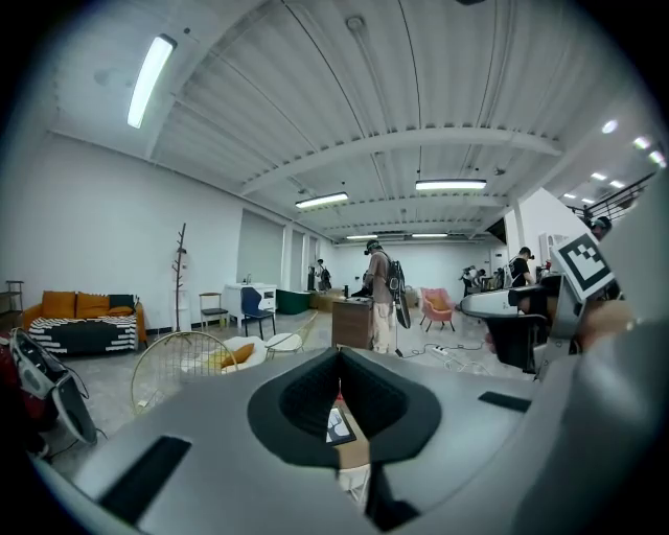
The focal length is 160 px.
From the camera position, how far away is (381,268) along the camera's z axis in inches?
76.58

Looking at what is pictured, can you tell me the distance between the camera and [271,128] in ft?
4.940

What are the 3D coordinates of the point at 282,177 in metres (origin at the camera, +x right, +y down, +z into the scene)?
(-0.879, -1.515, 2.322)

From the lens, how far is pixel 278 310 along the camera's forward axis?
3903 millimetres

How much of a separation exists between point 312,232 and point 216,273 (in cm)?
344.4

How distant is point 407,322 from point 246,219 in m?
3.786

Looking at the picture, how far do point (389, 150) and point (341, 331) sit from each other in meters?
2.573

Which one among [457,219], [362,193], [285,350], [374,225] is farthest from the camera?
[374,225]

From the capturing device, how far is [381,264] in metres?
1.944

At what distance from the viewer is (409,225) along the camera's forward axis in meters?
4.589

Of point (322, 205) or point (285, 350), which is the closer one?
point (285, 350)

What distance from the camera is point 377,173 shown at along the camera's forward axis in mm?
2477

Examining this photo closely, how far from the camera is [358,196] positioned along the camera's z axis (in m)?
3.366

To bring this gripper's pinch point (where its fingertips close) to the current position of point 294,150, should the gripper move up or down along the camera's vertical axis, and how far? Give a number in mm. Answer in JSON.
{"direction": "up", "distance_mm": 1794}

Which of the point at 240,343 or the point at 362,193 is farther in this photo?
the point at 362,193

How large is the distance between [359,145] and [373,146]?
201 mm

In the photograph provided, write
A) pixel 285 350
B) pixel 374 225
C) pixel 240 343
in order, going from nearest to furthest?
pixel 285 350
pixel 240 343
pixel 374 225

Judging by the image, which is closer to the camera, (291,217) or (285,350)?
(285,350)

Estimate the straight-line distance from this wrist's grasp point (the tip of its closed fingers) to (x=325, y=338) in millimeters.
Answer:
2660

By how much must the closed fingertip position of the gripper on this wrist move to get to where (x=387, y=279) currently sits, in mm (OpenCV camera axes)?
(639, 85, 1823)

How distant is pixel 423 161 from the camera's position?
1980mm

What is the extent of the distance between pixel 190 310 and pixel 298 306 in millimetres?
2421

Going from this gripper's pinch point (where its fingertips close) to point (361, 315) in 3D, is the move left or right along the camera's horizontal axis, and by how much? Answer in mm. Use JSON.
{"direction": "right", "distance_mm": 283}

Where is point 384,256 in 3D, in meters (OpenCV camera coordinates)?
(0.614, -0.154, 1.958)

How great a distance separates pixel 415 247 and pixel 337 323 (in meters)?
4.357

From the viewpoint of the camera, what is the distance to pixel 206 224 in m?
2.411

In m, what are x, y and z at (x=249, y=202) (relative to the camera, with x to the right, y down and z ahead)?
(-2.052, -1.576, 3.303)
